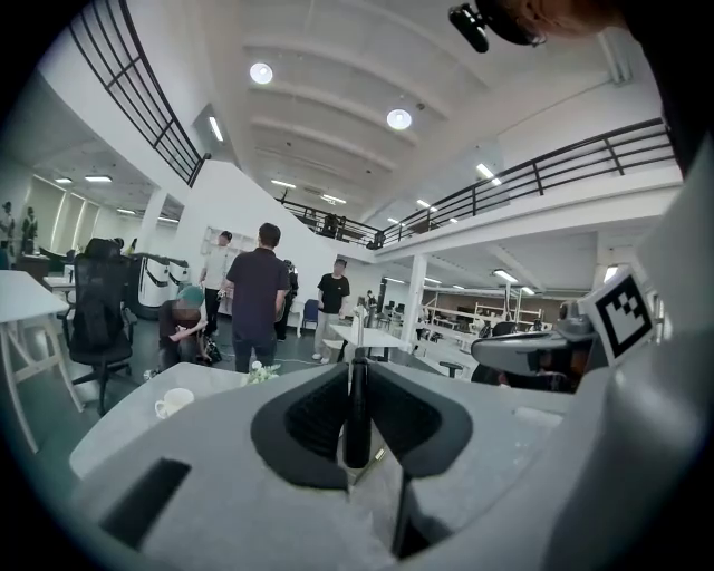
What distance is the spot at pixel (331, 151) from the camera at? That's 518.0 centimetres.
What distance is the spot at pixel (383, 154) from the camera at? That's 513.8 centimetres.
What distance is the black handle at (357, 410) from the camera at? That's 8.5 centimetres.
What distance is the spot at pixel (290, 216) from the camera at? That's 364.4 centimetres.
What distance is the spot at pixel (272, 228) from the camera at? That's 131.4 centimetres.
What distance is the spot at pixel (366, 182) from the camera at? That's 663.5 centimetres.
